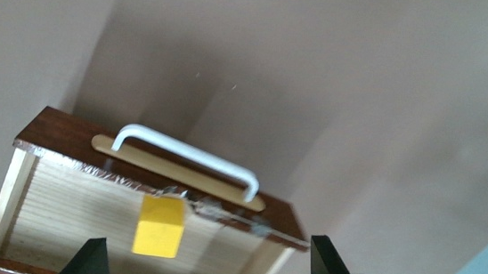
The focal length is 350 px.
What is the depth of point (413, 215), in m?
0.64
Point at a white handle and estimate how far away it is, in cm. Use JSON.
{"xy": [144, 133], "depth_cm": 34.4}
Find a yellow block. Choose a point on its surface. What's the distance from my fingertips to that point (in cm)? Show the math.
Where the fingertips would meet: pixel (210, 243), depth ~ 16.4 cm
Yellow block: pixel (162, 214), depth ~ 38.4 cm
Forward = object depth - fingertip depth = 38.4 - 16.4 = 22.0 cm
Right of the fingertips ~ -6.8 cm
Down from the fingertips ~ 4.8 cm
Straight-line distance = sqrt(forward**2 + right**2 + down**2) = sqrt(22.0**2 + (-6.8)**2 + 4.8**2) = 23.5 cm
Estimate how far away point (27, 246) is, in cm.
42.0
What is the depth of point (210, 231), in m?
0.44
